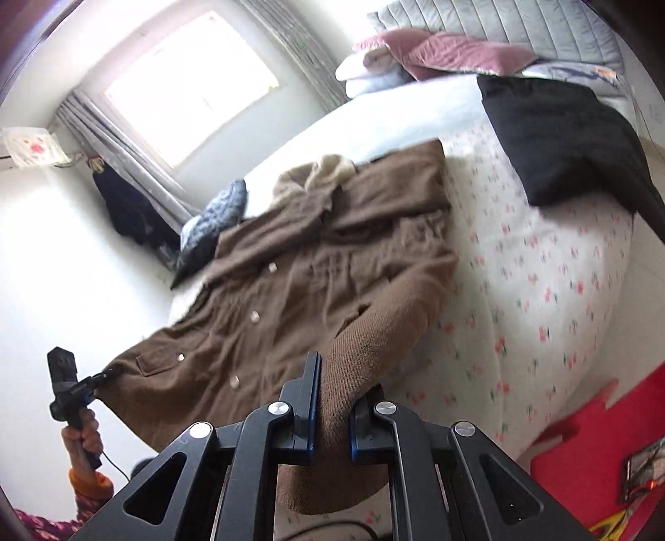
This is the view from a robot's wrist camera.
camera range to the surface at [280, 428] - 7cm
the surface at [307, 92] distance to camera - 203cm
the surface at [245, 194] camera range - 98cm
